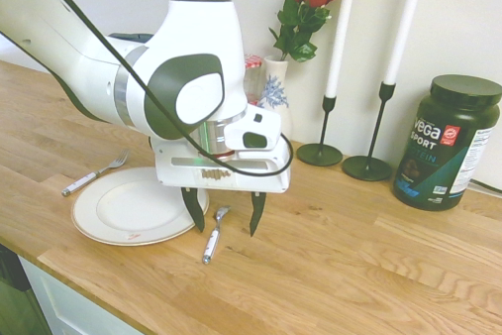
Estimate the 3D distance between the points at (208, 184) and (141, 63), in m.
0.226
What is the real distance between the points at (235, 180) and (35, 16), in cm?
30.7
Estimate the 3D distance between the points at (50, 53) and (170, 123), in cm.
14.0
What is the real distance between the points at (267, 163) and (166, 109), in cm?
18.8
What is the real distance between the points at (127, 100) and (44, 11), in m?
0.108
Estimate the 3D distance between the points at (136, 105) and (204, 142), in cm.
12.8
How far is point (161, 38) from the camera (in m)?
0.393
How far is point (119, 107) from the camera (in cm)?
40.9
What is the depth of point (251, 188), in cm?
56.0
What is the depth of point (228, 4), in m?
0.412
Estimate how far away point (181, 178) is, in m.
0.580
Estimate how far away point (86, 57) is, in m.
0.420
